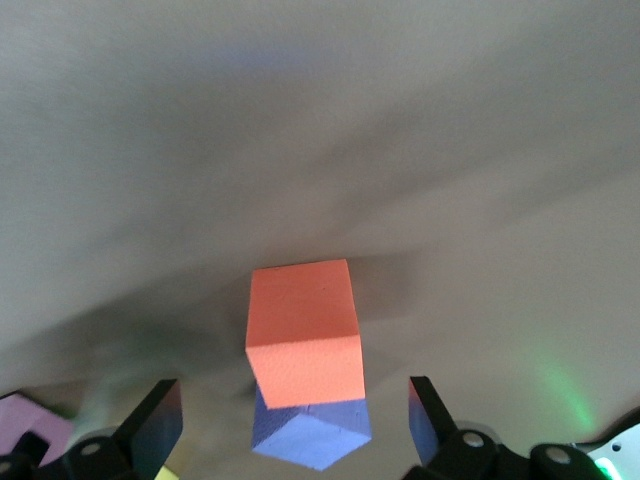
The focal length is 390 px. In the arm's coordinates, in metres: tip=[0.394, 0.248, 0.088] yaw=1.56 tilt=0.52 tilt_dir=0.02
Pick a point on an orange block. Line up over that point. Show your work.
Orange block: pixel (303, 334)
Where the gripper would land: (299, 249)
Error right in the picture ≈ 0.002 m
Error up in the picture ≈ -0.011 m
Picture right, in the arm's axes = (cos(yaw), sin(yaw)) = (cos(1.56), sin(1.56)) = (0.011, 1.000)
Picture up, in the arm's axes = (-sin(yaw), cos(yaw)) = (-1.000, 0.011)
Move = error right * picture right + error up * picture up = 0.002 * (0.011, 1.000) + (-0.011) * (-1.000, 0.011) = (0.011, 0.002) m
New position = tip + move = (0.394, 0.248) + (0.011, 0.002) = (0.405, 0.250) m
Length of the move = sqrt(0.011^2 + 0.002^2) = 0.011 m
Lined up before moving (within 0.02 m)? 0.011 < 0.02, so yes
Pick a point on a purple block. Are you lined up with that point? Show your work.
Purple block: pixel (310, 435)
Where the gripper would land: (299, 249)
Error right in the picture ≈ 0.003 m
Error up in the picture ≈ -0.111 m
Picture right, in the arm's axes = (cos(yaw), sin(yaw)) = (cos(1.56), sin(1.56)) = (0.011, 1.000)
Picture up, in the arm's axes = (-sin(yaw), cos(yaw)) = (-1.000, 0.011)
Move = error right * picture right + error up * picture up = 0.003 * (0.011, 1.000) + (-0.111) * (-1.000, 0.011) = (0.111, 0.002) m
New position = tip + move = (0.394, 0.248) + (0.111, 0.002) = (0.505, 0.250) m
Length of the move = sqrt(0.111^2 + 0.002^2) = 0.111 m
Lined up (within 0.02 m)? 0.111 >= 0.02, so no
